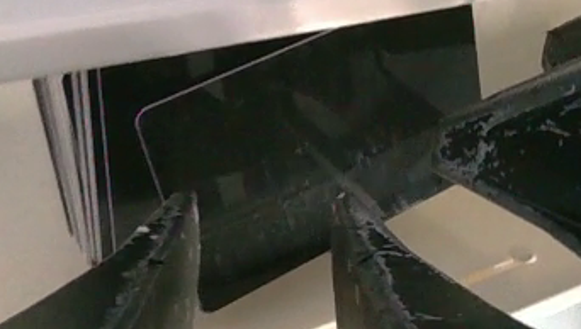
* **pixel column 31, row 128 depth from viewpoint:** 0.168 m.
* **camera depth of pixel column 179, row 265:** 0.132 m.
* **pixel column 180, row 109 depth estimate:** 0.150 m.
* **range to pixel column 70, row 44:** 0.106 m.
